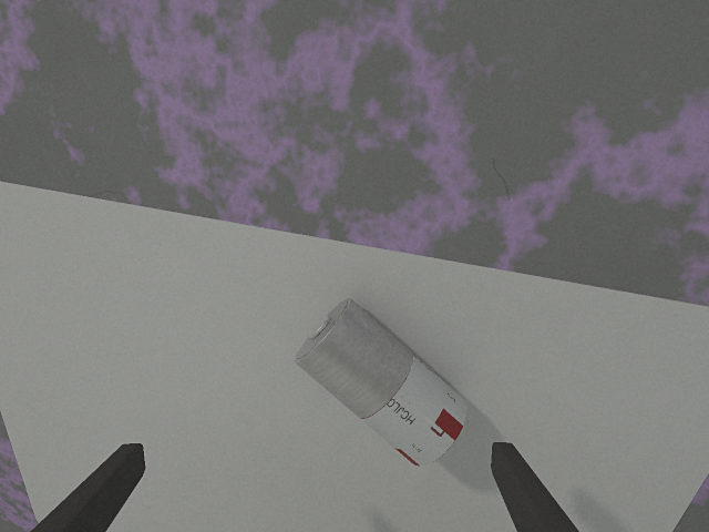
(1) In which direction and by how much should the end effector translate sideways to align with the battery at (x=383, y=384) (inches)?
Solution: Close to 0.7 inches to the right.
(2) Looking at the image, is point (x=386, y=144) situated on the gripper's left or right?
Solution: The answer is right.
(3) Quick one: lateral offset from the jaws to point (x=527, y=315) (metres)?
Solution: Probably 0.061 metres to the right.
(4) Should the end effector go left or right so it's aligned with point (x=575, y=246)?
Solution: Confirmed: right.
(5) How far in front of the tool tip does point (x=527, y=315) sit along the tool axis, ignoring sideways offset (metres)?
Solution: 0.028 metres forward.
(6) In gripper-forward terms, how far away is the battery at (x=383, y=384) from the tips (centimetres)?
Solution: Around 1.7 centimetres to go.
